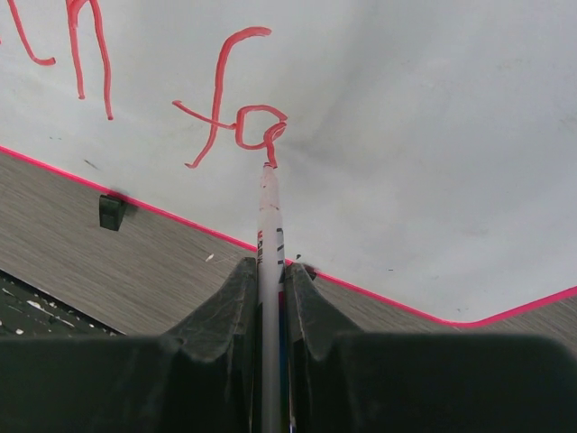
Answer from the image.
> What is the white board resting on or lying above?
A grey-brown wood-grained surface
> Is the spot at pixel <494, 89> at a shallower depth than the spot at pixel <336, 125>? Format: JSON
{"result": true}
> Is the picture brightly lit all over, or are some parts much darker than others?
Some parts much darker
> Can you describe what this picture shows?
A black gripper holds a white marker against a white board with a pink-red edge, where red handwriting has been drawn.
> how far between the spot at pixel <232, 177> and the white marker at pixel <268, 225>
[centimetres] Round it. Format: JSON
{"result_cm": 8}
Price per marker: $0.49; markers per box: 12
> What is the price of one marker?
One marker costs $0.49.
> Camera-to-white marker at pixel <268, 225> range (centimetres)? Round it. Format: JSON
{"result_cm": 14}
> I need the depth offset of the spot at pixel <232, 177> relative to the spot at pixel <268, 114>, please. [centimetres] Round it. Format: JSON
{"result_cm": 4}
